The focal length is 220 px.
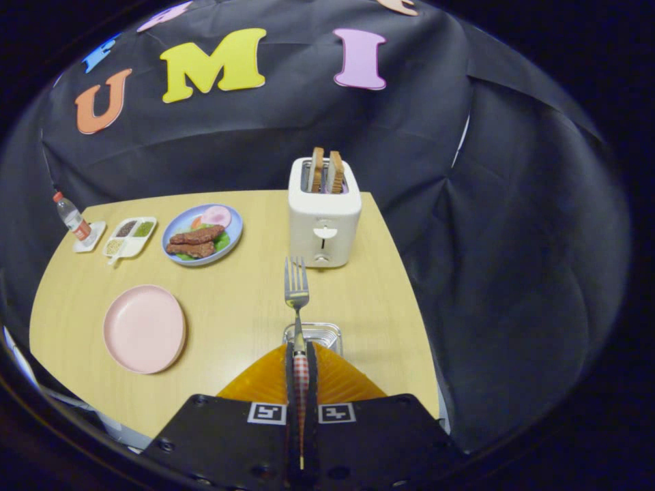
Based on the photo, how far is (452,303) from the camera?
792mm

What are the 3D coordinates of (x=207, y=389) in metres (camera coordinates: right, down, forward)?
(-0.182, 0.262, 0.232)

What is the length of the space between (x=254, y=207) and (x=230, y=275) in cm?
26.1

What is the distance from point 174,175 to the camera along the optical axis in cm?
62.8

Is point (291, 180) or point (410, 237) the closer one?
point (291, 180)

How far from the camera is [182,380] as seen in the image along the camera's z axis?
0.754 ft

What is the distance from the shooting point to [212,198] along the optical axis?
602 millimetres

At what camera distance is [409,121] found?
24.30 inches

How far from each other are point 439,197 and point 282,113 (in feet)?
2.369

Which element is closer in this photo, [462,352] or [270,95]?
[270,95]

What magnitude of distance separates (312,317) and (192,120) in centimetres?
75.1

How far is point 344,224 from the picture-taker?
1.183 ft

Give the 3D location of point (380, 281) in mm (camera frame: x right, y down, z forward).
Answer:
(113, 86, 451)

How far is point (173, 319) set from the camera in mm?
307

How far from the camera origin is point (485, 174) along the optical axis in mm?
570

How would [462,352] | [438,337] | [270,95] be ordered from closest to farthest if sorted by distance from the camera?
[270,95] → [462,352] → [438,337]

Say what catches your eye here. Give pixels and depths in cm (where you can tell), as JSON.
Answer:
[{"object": "metal fork", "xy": [297, 292]}, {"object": "small divided dish", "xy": [129, 236], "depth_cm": 41.7}, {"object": "wire cutlery holder", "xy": [324, 334]}, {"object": "white toaster", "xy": [324, 221], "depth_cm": 35.1}, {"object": "pink plate", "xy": [144, 329], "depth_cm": 27.6}, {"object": "table", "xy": [240, 307], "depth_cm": 36.4}]

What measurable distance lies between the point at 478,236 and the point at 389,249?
421 mm
